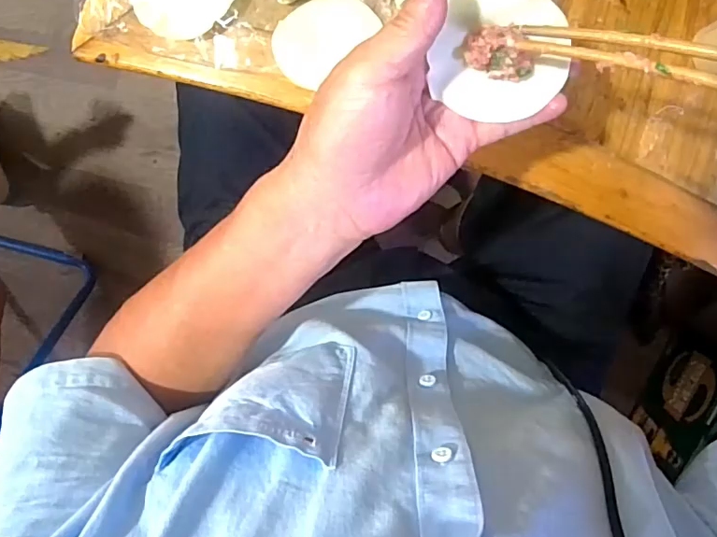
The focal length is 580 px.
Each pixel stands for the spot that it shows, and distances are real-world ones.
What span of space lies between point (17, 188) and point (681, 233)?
122.9 centimetres

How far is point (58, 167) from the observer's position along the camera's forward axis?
109.0 cm

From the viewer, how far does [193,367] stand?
33.5cm

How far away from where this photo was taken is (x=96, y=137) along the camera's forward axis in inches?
42.16

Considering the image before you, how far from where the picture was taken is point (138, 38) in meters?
0.402

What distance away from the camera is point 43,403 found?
0.941 feet

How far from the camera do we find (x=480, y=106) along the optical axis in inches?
11.33

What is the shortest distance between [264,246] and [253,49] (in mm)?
185

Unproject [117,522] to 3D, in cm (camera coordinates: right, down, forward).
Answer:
(-10.5, 10.8, 21.5)

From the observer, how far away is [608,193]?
415mm

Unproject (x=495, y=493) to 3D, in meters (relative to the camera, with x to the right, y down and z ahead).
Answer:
(0.062, 0.100, 0.239)

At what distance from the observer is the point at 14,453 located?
256 mm

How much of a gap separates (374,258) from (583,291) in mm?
201

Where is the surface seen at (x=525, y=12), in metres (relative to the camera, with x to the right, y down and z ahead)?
(0.085, -0.135, 0.270)

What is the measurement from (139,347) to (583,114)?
1.163 feet

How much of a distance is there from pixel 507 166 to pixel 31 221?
3.536ft

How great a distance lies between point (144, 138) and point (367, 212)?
903mm

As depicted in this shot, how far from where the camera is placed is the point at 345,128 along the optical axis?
0.254m
